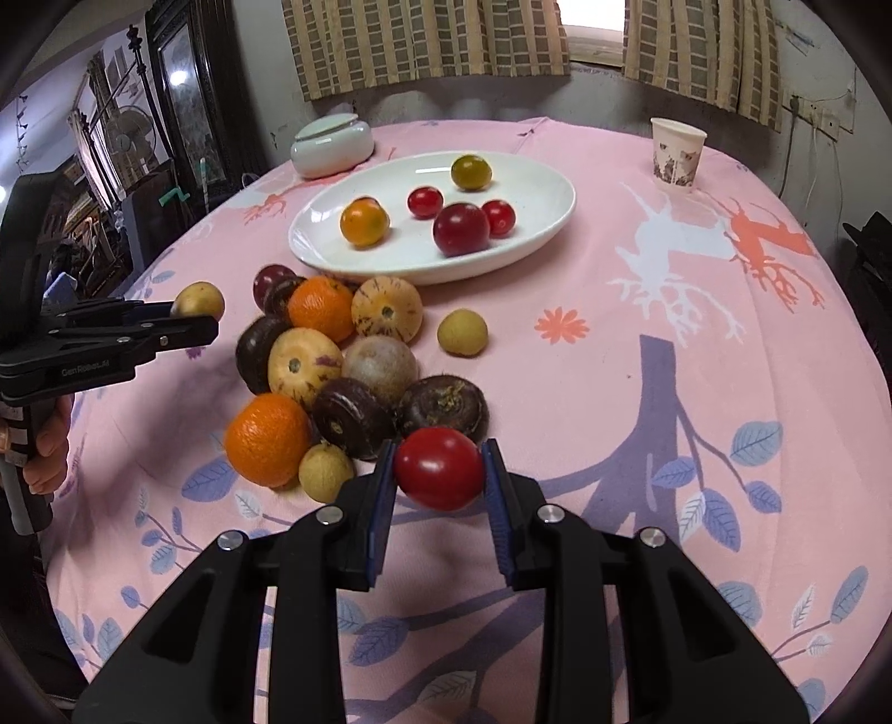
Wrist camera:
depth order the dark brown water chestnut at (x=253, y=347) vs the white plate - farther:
the white plate
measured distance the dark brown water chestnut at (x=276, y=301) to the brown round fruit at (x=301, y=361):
0.072 m
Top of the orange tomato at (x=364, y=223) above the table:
0.040 m
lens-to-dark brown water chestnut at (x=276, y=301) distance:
0.214 m
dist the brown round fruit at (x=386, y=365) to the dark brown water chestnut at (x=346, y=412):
0.033 m
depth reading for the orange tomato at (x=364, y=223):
0.256 m
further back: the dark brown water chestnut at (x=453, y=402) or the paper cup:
the paper cup
